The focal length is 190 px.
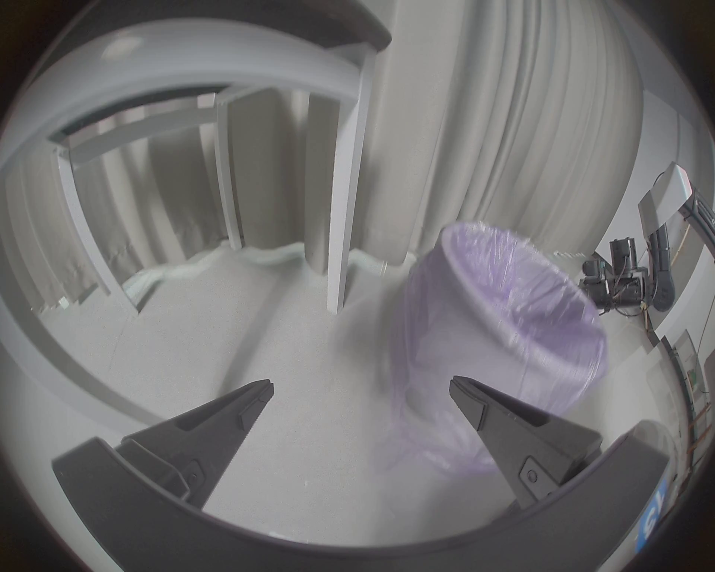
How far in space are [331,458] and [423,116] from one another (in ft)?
1.950

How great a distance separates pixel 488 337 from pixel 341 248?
0.232m

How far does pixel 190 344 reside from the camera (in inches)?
11.36

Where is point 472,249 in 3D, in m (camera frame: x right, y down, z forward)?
(0.165, -0.053, 0.246)

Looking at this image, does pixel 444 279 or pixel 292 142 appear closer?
pixel 444 279

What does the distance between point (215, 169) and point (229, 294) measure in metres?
0.319

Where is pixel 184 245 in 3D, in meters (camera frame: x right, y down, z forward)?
(-0.445, -0.108, 0.393)

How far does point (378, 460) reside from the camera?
20.9cm

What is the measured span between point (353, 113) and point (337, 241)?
0.175 meters

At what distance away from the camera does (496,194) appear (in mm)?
514

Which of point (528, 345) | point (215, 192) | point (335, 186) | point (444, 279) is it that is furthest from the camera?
point (215, 192)

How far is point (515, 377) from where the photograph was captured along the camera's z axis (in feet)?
0.324

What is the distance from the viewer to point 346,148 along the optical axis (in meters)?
0.198

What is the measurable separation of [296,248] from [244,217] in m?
0.168

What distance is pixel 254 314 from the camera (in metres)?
0.367

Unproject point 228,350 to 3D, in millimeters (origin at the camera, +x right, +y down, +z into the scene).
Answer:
(-228, 114, 298)

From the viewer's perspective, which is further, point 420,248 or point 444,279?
point 420,248

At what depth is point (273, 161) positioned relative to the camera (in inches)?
14.02

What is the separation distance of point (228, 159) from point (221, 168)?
0.092 ft

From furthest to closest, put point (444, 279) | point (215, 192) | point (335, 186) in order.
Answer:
point (215, 192) → point (335, 186) → point (444, 279)

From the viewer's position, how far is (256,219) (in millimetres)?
436

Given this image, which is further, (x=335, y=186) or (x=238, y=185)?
(x=238, y=185)

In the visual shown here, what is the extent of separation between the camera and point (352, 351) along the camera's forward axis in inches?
13.25
